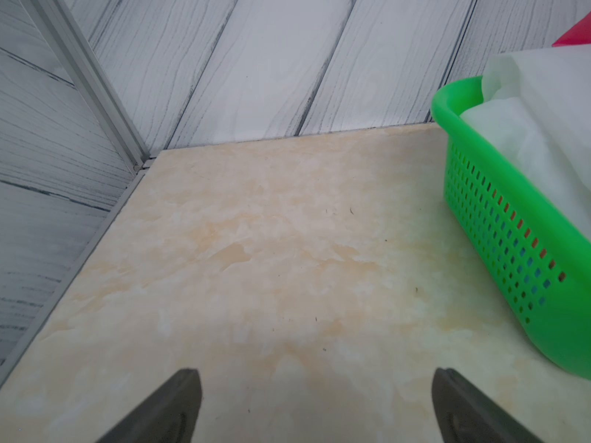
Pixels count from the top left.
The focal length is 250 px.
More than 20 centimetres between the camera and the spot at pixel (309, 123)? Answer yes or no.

yes

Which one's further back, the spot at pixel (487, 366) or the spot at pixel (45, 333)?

the spot at pixel (45, 333)

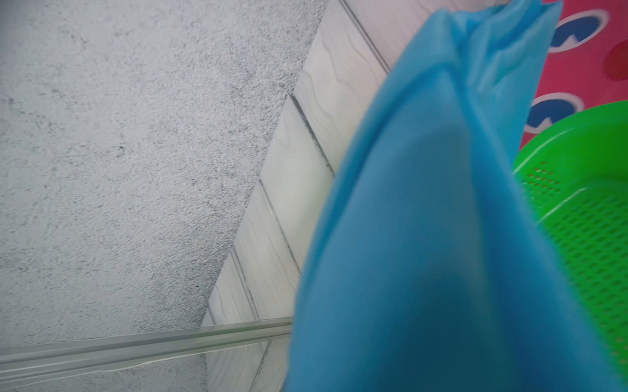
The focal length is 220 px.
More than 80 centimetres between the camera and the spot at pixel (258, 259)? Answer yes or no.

no

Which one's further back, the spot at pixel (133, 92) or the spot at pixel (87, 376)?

the spot at pixel (87, 376)

